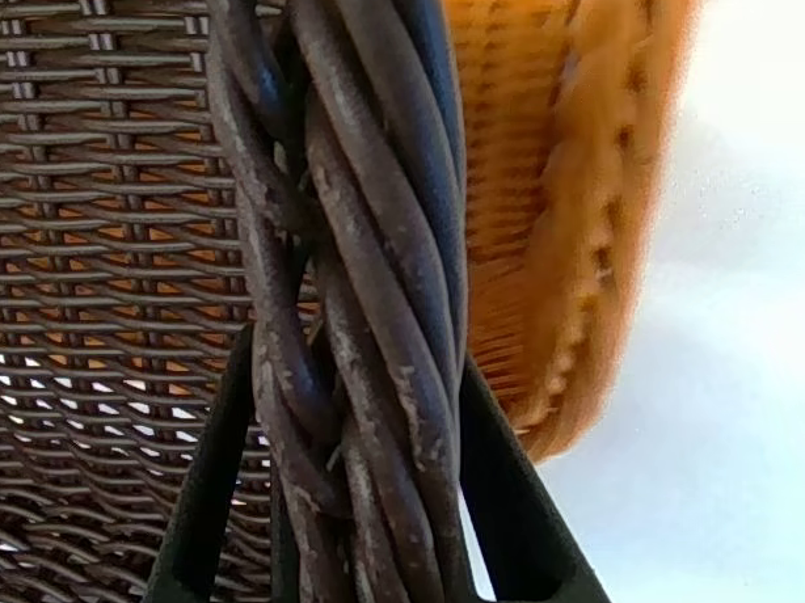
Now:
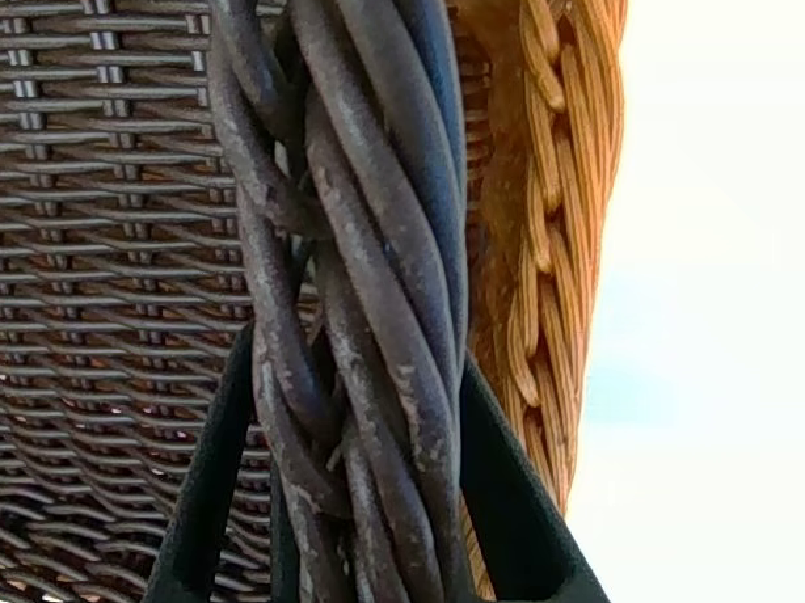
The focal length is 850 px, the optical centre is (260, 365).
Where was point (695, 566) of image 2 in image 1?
[717, 468]
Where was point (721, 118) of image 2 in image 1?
out of view
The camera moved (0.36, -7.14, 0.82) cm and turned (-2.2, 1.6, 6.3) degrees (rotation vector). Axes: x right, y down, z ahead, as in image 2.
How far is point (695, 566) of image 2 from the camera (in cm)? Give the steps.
Same point in image 1: (717, 468)
Lens distortion: small
Without the rotation = (717, 468) rotated by (2.2, -1.6, -6.3) degrees = (692, 385)
Parallax in y = 385 - 566 = -181 px
Pixels from centre = 385 - 365 = 20 px
Depth = (focal length · move down - pixels from centre · move ahead) / parallax = (850 · (-7.14) - 20 · 0.82) / (-181) = (-6069 - 16.4) / (-181) = -6085.4 / (-181) = 33.6 cm
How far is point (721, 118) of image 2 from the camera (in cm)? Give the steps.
Same point in image 1: out of view, so can't triangulate
Depth by eye ≈ 26.9 cm
